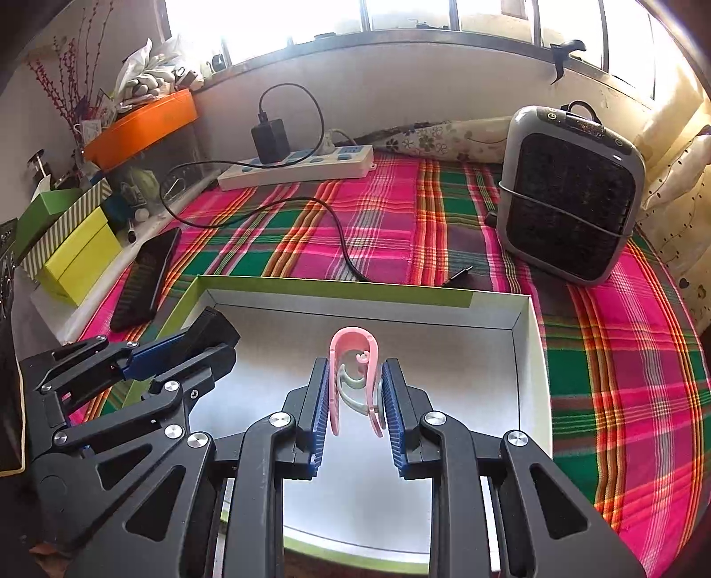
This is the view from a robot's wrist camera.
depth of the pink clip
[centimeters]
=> 12.1
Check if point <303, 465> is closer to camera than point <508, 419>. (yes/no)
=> yes
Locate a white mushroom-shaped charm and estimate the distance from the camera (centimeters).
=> can't see any white mushroom-shaped charm
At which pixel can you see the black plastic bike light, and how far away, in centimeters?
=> black plastic bike light not found
